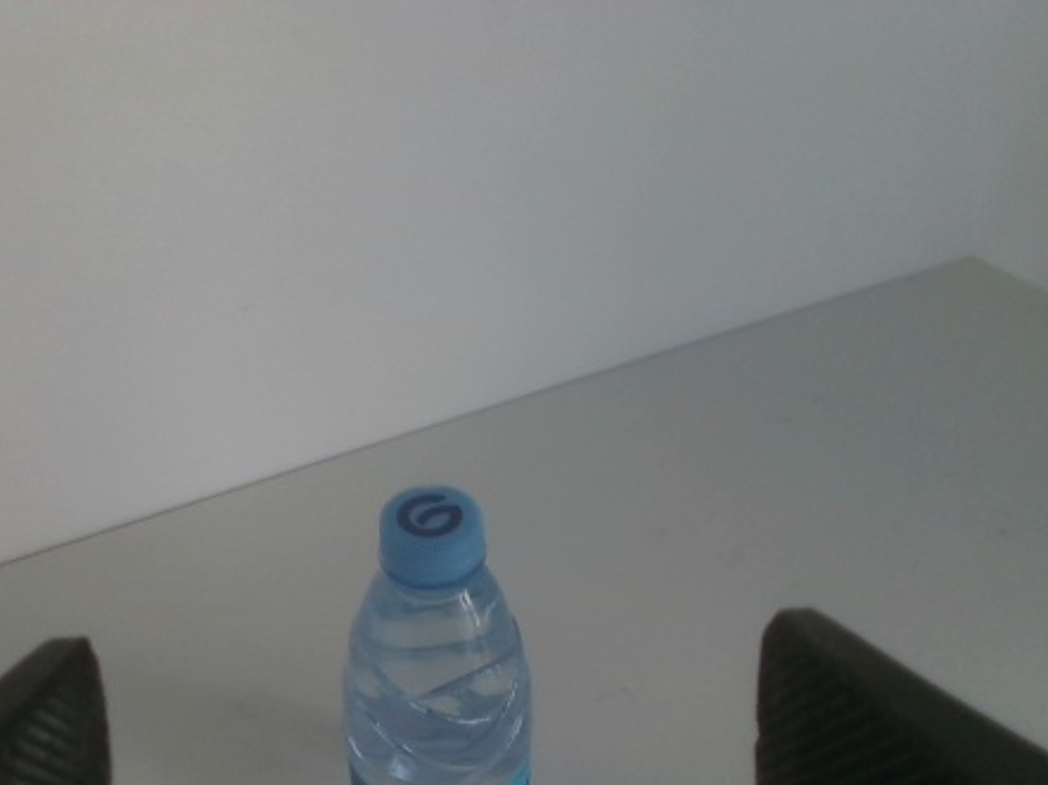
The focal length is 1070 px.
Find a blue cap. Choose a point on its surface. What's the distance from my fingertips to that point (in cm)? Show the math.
Where the fingertips would meet: pixel (440, 706), depth ≈ 11.9 cm
Blue cap: pixel (430, 518), depth ≈ 32.2 cm
Ahead = object depth − fingertip depth = 32.2 − 11.9 = 20.3 cm
Right of the fingertips ≈ 0.4 cm
Down from the fingertips ≈ -0.4 cm
Straight-line distance = √(ahead² + right² + down²) = √(20.3² + 0.4² + (-0.4)²) = 20.3 cm
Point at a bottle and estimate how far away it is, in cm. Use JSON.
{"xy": [435, 679], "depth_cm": 32.8}
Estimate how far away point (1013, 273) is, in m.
0.828
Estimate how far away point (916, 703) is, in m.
0.093
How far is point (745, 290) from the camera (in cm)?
69.6
